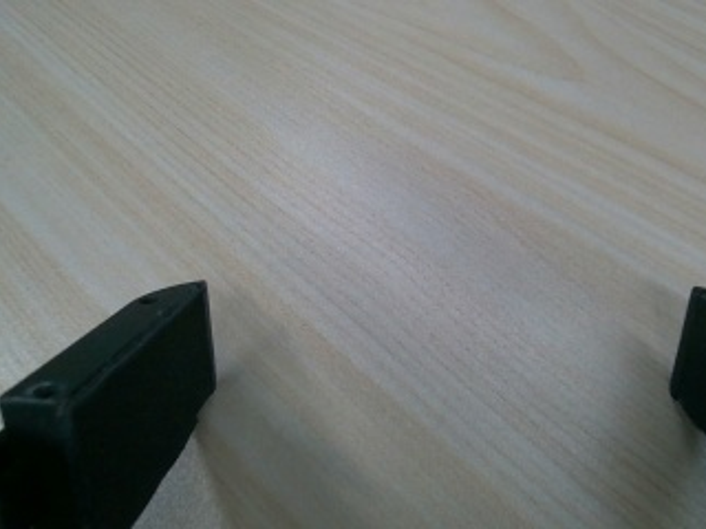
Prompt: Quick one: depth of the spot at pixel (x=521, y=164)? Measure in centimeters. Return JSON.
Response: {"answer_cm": 12.0}

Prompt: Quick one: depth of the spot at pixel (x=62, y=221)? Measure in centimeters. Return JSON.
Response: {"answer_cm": 12.4}

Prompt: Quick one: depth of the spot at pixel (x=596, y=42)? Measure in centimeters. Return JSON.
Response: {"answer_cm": 13.8}

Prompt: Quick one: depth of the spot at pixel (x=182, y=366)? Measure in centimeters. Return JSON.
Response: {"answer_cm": 7.3}

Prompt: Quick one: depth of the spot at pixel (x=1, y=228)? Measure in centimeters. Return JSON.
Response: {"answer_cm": 12.4}

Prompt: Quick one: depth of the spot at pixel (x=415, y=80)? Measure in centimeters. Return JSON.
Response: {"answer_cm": 13.6}

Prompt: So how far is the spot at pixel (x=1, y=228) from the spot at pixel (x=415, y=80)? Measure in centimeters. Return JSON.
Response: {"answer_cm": 11.3}

